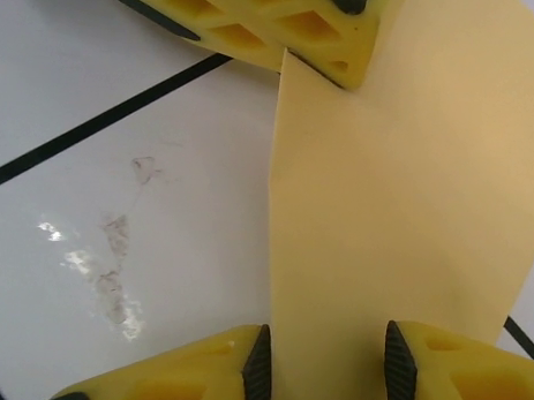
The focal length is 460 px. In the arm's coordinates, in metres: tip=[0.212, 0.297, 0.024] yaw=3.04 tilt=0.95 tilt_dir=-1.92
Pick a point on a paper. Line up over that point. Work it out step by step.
Paper: pixel (419, 183)
Where the gripper would land: (312, 353)
Error right in the picture: about 0.030 m
Error up in the picture: about 0.044 m
Picture right, in the arm's axes = (cos(yaw), sin(yaw)) = (cos(3.04), sin(3.04)) = (-0.995, 0.101)
Picture up, in the arm's axes = (-sin(yaw), cos(yaw)) = (-0.101, -0.995)
Move = error right * picture right + error up * picture up = 0.030 * (-0.995, 0.101) + 0.044 * (-0.101, -0.995) = (-0.034, -0.041) m
Target = tip + move = (0.212, 0.297) + (-0.034, -0.041) = (0.178, 0.256) m
Length of the move = sqrt((-0.034)^2 + (-0.041)^2) = 0.053 m
Lined up before moving (within 0.02 m)? 0.053 >= 0.02, so no
